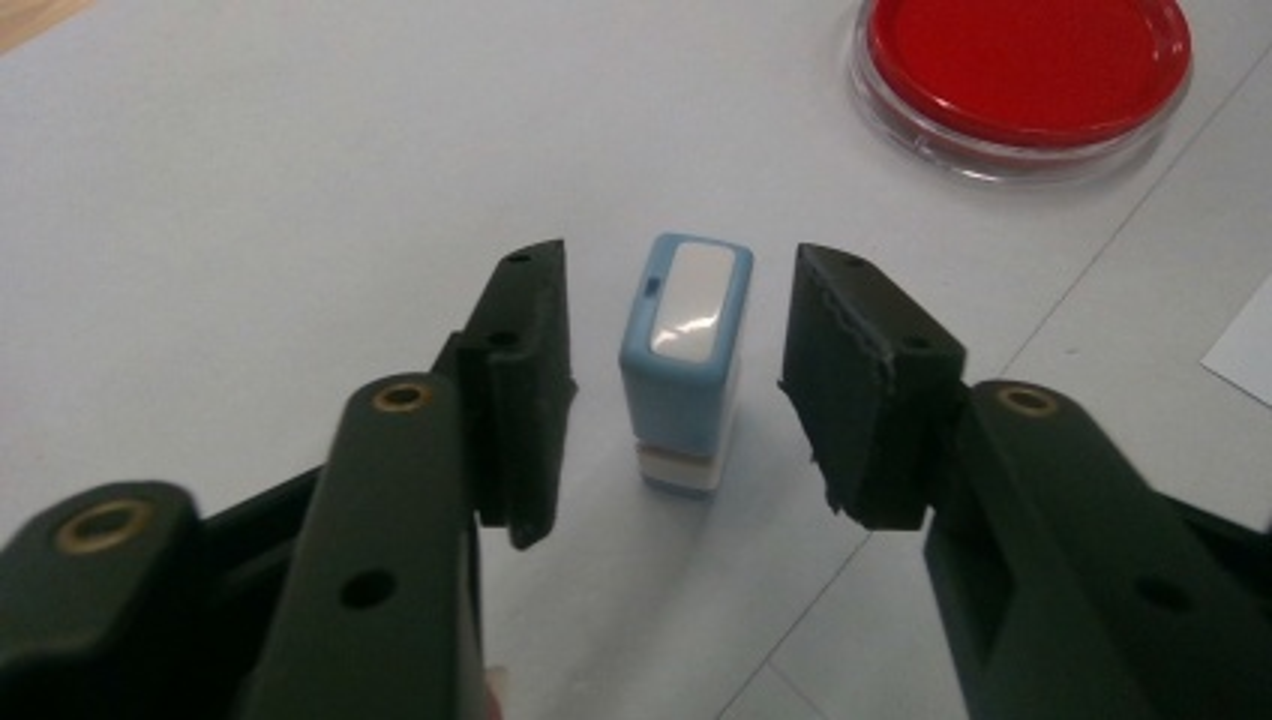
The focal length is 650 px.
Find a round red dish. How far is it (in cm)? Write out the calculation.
Pixel: (1036, 73)
Edge pixels: (880, 73), (1186, 73)
Size in the image = 1186 - 880 = 306 px
Actual size ≈ 7.1 cm
Distance = focal length · actual size / size in the image = 650 · 7.1 / 306 = 15.1 cm
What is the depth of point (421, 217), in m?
0.168
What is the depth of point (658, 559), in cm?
12.7
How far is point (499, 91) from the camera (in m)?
0.186
